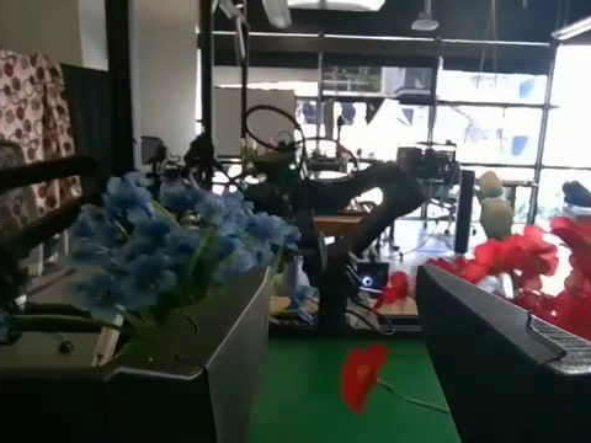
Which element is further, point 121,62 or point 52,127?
point 52,127

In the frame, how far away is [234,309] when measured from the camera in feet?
0.26

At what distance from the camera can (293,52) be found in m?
4.58

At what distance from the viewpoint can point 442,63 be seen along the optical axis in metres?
4.37

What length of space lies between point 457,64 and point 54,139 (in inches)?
160.33

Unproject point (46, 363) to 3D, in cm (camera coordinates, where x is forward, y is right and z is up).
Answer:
(67.2, -40.7, -23.3)

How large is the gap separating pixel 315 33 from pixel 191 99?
5.206 feet

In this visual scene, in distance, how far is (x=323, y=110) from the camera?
4.69 meters

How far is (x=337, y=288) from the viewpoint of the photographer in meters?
0.71

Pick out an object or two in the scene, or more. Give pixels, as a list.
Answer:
- loose red bloom (362, 368)

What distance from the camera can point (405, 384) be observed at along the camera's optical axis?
598mm

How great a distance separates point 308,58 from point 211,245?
4.65 metres

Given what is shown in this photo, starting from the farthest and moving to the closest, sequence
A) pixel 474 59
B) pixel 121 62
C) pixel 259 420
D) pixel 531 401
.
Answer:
pixel 474 59, pixel 121 62, pixel 259 420, pixel 531 401

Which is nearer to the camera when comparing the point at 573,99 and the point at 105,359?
the point at 105,359

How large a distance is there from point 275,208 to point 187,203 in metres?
0.21

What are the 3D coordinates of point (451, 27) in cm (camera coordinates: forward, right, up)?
(427.6, 171.6, 213.4)

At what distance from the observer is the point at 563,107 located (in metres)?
4.08

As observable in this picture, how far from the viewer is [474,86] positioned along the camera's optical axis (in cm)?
437.0
